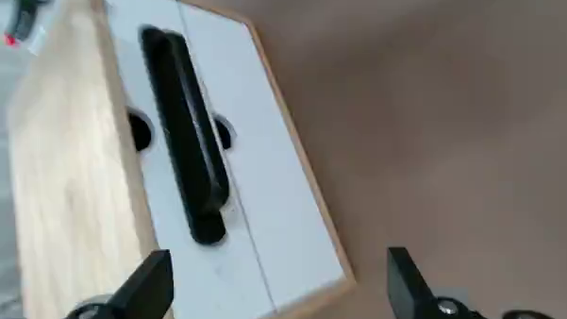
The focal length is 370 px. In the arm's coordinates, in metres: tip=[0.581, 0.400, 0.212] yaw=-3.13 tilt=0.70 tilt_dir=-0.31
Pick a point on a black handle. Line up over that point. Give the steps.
Black handle: at (200, 170)
Where the gripper would land: (444, 199)
Offset right in the picture ≈ -0.127 m
Offset up in the picture ≈ 0.029 m
Picture right, in the arm's axes = (cos(yaw), sin(yaw)) = (cos(-3.13), sin(-3.13)) = (-1.000, -0.012)
Picture up, in the arm's axes = (-sin(yaw), cos(yaw)) = (0.012, -1.000)
Move = offset right × picture right + offset up × picture up = -0.127 × (-1.000, -0.012) + 0.029 × (0.012, -1.000) = (0.127, -0.027) m
New position = tip + move = (0.581, 0.400) + (0.127, -0.027) = (0.708, 0.373) m
Length of the move = √(0.127² + (-0.027)²) = 0.130 m
Already lined up (within 0.02 m)? 0.130 ≥ 0.02, so no
